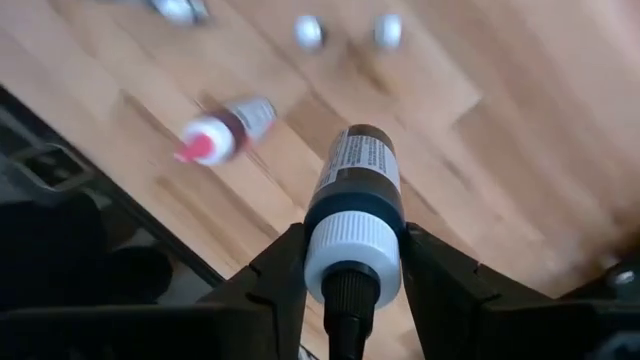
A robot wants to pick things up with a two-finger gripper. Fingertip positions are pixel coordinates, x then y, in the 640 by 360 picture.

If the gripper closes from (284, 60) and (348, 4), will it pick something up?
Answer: Yes

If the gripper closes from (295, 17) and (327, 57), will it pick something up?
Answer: Yes

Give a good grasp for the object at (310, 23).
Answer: [[310, 60], [321, 5]]

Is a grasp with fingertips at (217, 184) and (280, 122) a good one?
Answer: No

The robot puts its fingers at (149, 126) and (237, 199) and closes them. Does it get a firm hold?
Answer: No

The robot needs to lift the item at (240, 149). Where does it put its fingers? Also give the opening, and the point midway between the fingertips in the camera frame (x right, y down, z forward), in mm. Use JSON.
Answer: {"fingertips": [[211, 100], [229, 173]], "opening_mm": 49, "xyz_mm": [-68, -28, 210]}

